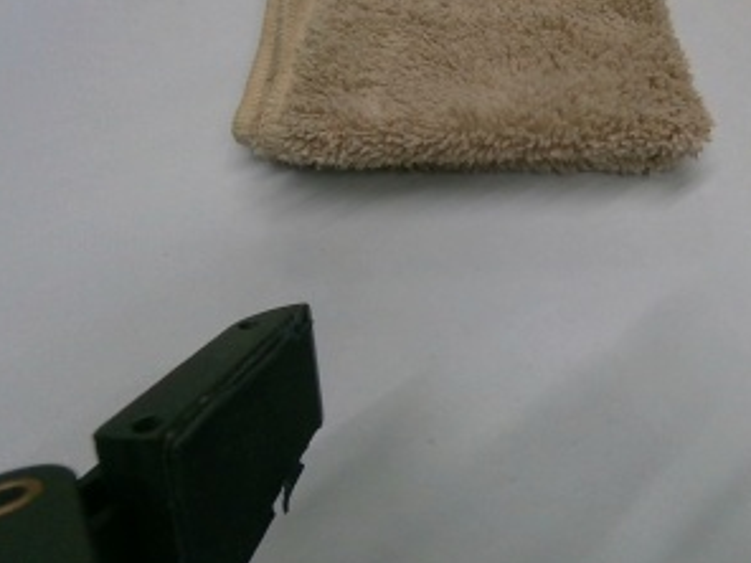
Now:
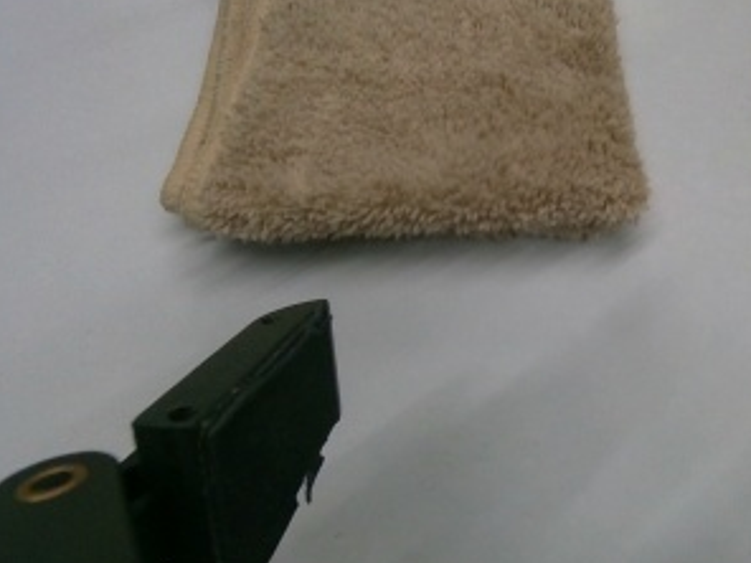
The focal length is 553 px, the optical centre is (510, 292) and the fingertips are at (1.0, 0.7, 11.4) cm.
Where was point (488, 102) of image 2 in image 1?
[549, 43]
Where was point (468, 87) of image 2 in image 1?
[528, 30]
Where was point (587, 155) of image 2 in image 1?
[650, 89]
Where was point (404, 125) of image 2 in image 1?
[470, 62]
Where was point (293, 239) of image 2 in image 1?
[367, 164]
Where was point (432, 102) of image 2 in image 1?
[495, 42]
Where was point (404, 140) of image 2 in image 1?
[472, 75]
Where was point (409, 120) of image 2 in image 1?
[475, 58]
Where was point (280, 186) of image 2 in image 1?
[357, 110]
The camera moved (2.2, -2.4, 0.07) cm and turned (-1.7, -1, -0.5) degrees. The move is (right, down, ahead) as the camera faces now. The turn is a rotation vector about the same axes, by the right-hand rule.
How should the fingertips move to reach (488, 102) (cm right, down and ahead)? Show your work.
Same point in image 1: (549, 43)
Lens distortion: small
Without the rotation = (549, 43) rotated by (1.7, 1, 0.5) degrees = (562, 23)
Shift in y = 23 - 102 = -79 px
Pixels from centre = 23 - 292 = -269 px
Depth = (focal length * move down - pixels from centre * move ahead) / shift = (553 * (-2.4) - (-269) * 0.07) / (-79) = (-1327.2 - (-18.83)) / (-79) = -1308.37 / (-79) = 16.6 cm
Right of the camera = (x - centre x) * depth / focal length = (488 - 510) * 16.6 / 553 = -0.7 cm
Down from the camera = (y - centre y) * depth / focal length = (102 - 292) * 16.6 / 553 = -5.7 cm
From the fingertips = (right, down, depth) - fingertips = (-0.7, -5.7, 16.6) - (1.0, 0.7, 11.4) = (-1.7, -6.4, 5.2) cm
Between the fingers? no
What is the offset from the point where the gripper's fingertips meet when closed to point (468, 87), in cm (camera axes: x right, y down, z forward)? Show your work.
Same point in image 1: (528, 30)
Lens distortion: small
Without the rotation = (528, 30) rotated by (1.7, 1, 0.5) degrees = (540, 10)
Shift in y = 10 - 87 = -77 px
Pixels from centre = 10 - 292 = -282 px
Depth = (focal length * move down - pixels from centre * move ahead) / shift = (553 * (-2.4) - (-282) * 0.07) / (-77) = (-1327.2 - (-19.74)) / (-77) = -1307.46 / (-77) = 17.0 cm
Right of the camera = (x - centre x) * depth / focal length = (468 - 510) * 17.0 / 553 = -1.3 cm
Down from the camera = (y - centre y) * depth / focal length = (87 - 292) * 17.0 / 553 = -6.3 cm
From the fingertips = (right, down, depth) - fingertips = (-1.3, -6.3, 17.0) - (1.0, 0.7, 11.4) = (-2.3, -7.0, 5.6) cm
Between the fingers? no
